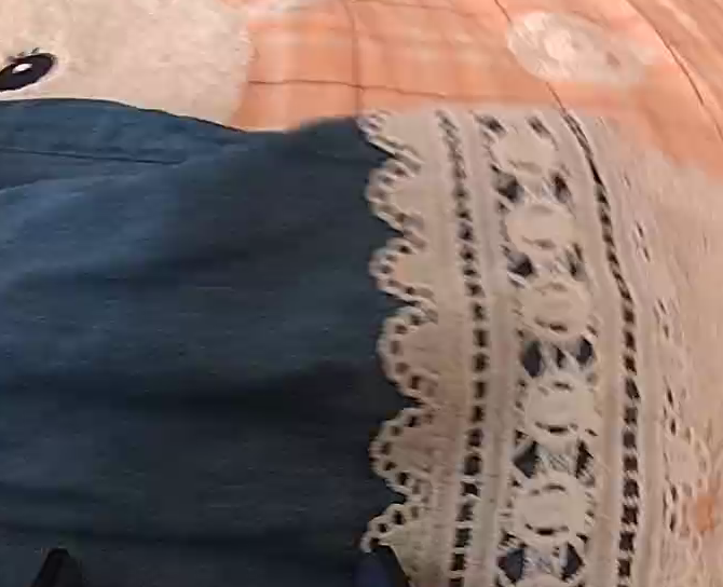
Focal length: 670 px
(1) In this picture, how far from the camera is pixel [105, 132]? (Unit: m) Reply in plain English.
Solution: The z-distance from the camera to pixel [105, 132] is 0.180 m.
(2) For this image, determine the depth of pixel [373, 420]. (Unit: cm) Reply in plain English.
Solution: The camera is separated from pixel [373, 420] by 12.1 cm.
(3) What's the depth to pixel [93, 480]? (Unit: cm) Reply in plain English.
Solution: Measured from the camera, pixel [93, 480] is 11.0 cm away.
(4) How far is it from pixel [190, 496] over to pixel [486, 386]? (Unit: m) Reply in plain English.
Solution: The distance separating pixel [190, 496] and pixel [486, 386] is roughly 0.059 m.
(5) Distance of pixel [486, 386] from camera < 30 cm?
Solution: Yes.
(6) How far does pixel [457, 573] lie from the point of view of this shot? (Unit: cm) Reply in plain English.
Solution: The depth of pixel [457, 573] is 10.8 cm.
